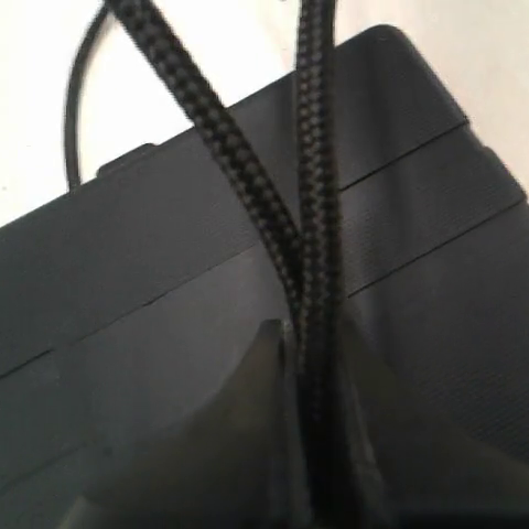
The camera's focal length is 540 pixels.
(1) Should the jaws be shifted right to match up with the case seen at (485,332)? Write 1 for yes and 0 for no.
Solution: 1
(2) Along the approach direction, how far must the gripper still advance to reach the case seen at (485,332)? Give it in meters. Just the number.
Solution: 0.055
